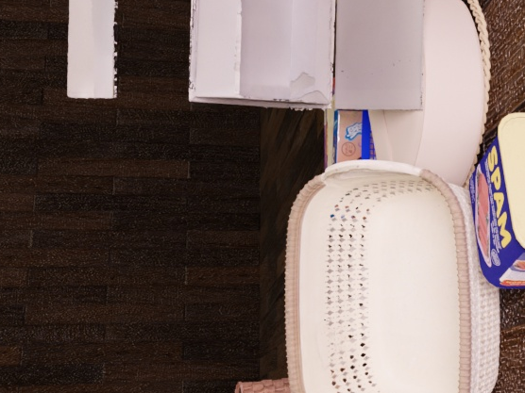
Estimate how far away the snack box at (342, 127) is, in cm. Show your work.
Edge pixels: (327, 107), (327, 168)
Physical size ≈ 9.3 cm
Apparent size = 168 - 107 = 61 px
Focal length ≈ 870 px
Depth = focal length * physical size / apparent size = 870 * 9.3 / 61 = 132.6 cm
